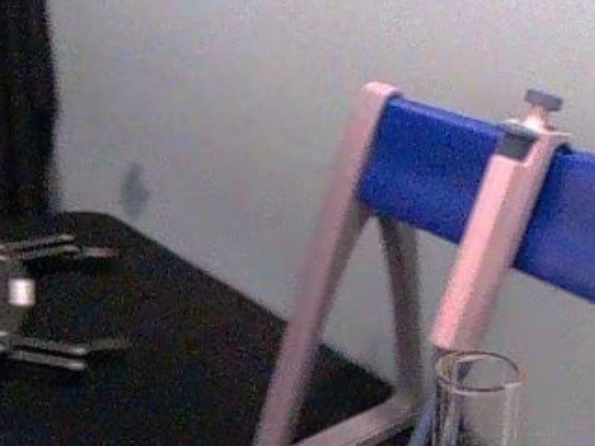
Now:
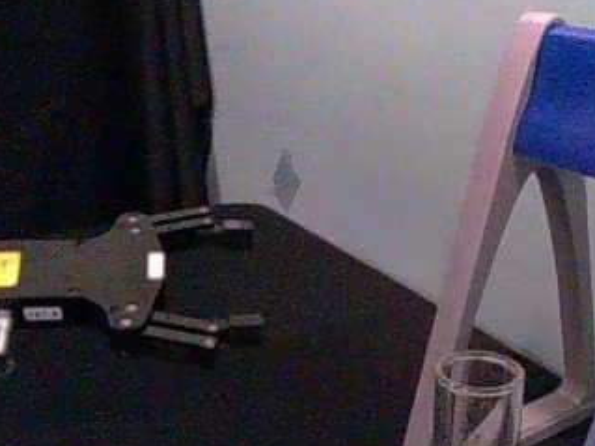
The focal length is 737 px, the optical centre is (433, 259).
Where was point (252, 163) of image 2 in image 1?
[98, 171]
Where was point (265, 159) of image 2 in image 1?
[112, 169]
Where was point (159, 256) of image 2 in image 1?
[23, 282]
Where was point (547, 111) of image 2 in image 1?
[385, 168]
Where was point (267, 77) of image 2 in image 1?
[117, 90]
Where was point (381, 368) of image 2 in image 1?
[230, 380]
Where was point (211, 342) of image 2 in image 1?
[79, 365]
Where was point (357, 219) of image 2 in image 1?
[206, 235]
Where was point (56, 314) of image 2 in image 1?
out of view
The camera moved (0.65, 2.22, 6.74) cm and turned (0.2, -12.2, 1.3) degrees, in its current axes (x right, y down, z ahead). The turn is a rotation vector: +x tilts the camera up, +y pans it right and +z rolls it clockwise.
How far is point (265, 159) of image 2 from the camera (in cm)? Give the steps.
Same point in image 1: (112, 169)
Lens distortion: small
With the camera's turn undone = (112, 169) rotated by (-0.2, 12.2, -1.3) degrees = (284, 183)
Disparity in y = 183 - 159 = 24 px
Pixels from centre = 183 - 259 = -76 px
Depth = (focal length * move down - pixels from centre * move ahead) / disparity = (737 * 2.22 - (-76) * 6.74) / 24 = (1636.14 - (-512.24)) / 24 = 2148.38 / 24 = 89.5 cm
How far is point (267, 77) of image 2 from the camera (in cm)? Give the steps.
Same point in image 1: (117, 90)
Lens distortion: small
With the camera's turn undone = (117, 90) rotated by (-0.2, 12.2, -1.3) degrees = (286, 108)
Disparity in y = 108 - 77 = 31 px
Pixels from centre = 108 - 259 = -151 px
Depth = (focal length * move down - pixels from centre * move ahead) / disparity = (737 * 2.22 - (-151) * 6.74) / 31 = (1636.14 - (-1017.74)) / 31 = 2653.88 / 31 = 85.6 cm
